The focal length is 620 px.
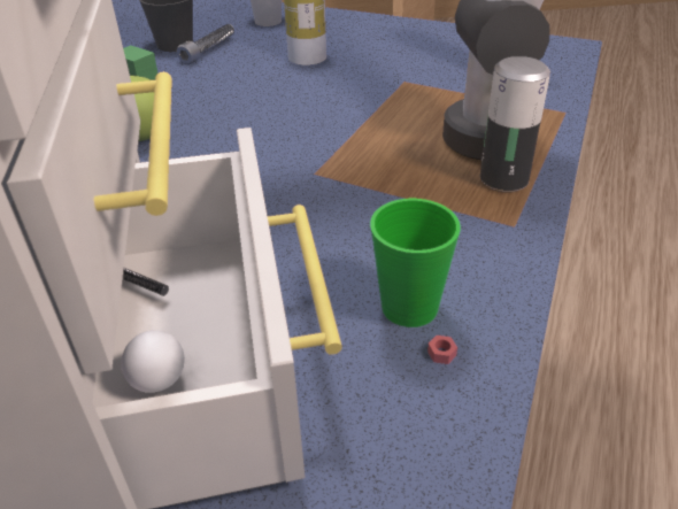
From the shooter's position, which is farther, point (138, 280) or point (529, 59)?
point (529, 59)

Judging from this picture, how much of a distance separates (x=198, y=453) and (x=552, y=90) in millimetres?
702

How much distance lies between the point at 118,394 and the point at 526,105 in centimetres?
43.8

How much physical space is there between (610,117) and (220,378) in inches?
91.29

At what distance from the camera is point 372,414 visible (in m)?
0.452

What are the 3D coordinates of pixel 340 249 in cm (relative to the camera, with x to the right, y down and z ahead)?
(0.2, -0.5, 59.3)

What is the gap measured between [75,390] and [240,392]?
87mm

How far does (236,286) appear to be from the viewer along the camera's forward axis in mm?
535

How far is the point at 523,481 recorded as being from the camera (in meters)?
1.244

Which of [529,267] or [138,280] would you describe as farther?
[529,267]

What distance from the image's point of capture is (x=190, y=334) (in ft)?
1.620

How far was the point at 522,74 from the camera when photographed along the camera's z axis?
57.5 centimetres

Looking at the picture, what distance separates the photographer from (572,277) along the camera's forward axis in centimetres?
168.8

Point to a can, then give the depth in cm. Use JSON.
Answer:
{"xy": [514, 122], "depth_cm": 60.2}

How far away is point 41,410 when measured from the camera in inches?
11.29

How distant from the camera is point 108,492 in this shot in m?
0.336

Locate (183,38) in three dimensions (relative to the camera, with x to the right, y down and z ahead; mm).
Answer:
(-246, -342, 968)
